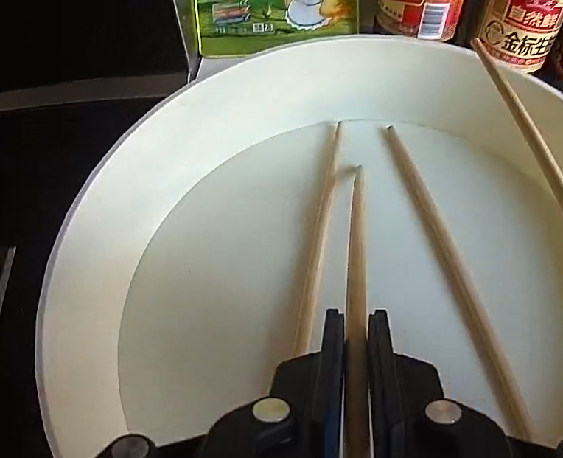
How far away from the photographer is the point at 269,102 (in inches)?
9.47

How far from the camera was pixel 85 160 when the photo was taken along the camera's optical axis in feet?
0.983

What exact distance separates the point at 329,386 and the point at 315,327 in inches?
4.64

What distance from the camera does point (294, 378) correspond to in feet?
0.310

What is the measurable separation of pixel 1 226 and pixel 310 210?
22.2 cm

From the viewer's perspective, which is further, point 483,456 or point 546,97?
point 546,97

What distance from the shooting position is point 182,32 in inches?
11.37

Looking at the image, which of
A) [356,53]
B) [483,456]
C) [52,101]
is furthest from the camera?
[52,101]

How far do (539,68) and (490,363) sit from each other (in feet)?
0.760

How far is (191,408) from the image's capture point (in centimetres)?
19.3

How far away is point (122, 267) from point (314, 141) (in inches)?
5.00

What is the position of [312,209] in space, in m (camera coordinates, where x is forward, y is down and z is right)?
(0.236, -0.010, 0.016)

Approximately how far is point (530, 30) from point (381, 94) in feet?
0.398

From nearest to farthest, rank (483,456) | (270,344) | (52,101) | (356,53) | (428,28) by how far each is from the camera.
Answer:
(483,456) → (270,344) → (356,53) → (428,28) → (52,101)

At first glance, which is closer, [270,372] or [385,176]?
[270,372]

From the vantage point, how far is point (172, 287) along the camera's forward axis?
0.222m

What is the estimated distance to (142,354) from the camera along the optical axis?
20.7 cm

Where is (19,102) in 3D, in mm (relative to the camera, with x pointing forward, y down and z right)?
(332, -103, -230)

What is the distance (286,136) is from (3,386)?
9.11 inches

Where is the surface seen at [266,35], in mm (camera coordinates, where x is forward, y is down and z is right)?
(317, -144, -15)

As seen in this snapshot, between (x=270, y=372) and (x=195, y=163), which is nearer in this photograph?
(x=270, y=372)

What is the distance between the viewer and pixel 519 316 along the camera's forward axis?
200mm

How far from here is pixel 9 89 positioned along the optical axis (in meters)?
0.331
